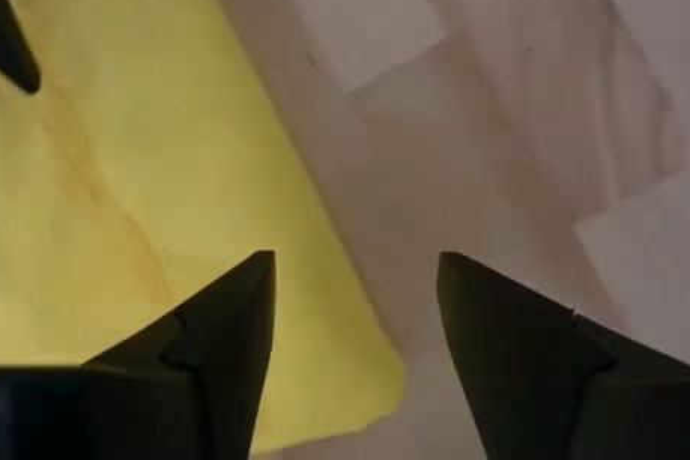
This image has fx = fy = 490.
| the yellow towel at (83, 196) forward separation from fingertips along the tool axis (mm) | 89 |
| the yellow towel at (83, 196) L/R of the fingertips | left |
